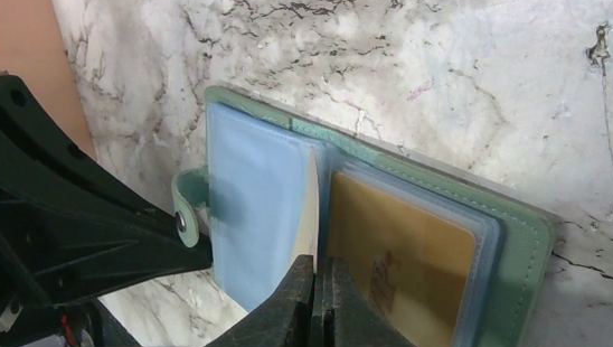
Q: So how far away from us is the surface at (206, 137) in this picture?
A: About 22.3 centimetres.
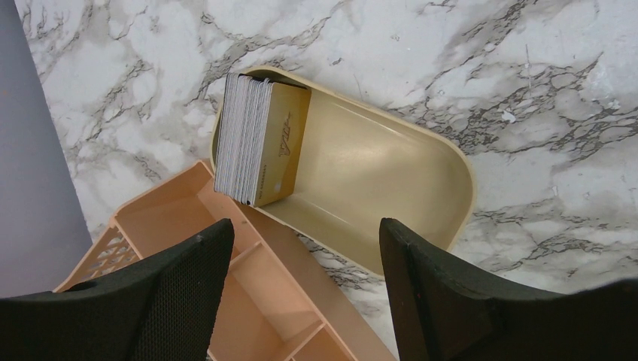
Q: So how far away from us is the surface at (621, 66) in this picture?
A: About 18.9 centimetres.
